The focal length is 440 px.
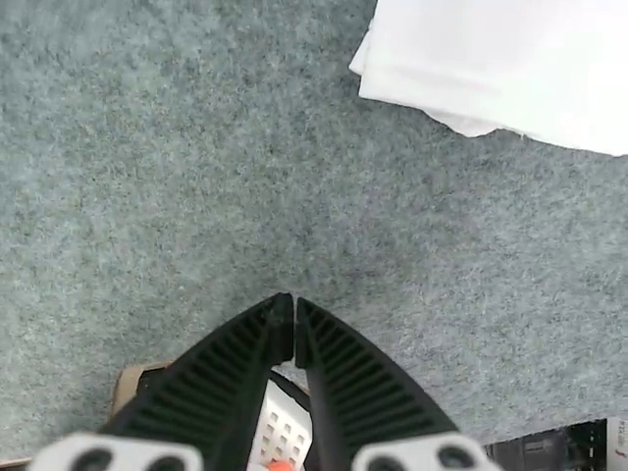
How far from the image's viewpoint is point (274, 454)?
0.835 ft

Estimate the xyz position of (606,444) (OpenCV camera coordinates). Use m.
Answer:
(0.758, 0.558, 1.182)

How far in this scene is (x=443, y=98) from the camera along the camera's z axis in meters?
0.181

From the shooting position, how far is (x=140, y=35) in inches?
7.61

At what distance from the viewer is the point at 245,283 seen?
23.3 centimetres

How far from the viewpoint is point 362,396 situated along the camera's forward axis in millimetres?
92

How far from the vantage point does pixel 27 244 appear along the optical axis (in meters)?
0.226

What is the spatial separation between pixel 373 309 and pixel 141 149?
5.59 inches

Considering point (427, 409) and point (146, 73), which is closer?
point (427, 409)

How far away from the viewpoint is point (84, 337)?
24.5 cm

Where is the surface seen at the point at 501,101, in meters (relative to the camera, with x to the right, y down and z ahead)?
(0.074, -0.056, 0.185)

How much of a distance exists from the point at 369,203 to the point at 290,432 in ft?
0.447

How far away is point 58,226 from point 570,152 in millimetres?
254

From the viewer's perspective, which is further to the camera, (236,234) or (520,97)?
(236,234)

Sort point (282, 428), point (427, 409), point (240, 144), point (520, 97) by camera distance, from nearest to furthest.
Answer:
point (427, 409), point (520, 97), point (240, 144), point (282, 428)

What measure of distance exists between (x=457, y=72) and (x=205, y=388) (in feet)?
0.496

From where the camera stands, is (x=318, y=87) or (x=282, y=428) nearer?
(x=318, y=87)

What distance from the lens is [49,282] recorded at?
9.18 inches

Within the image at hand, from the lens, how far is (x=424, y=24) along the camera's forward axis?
0.563ft

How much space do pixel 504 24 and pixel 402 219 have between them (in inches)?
3.72

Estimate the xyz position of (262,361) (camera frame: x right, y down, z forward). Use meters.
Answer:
(-0.015, 0.030, 0.107)

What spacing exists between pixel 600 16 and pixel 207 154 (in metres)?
0.176

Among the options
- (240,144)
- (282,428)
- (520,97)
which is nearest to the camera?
(520,97)
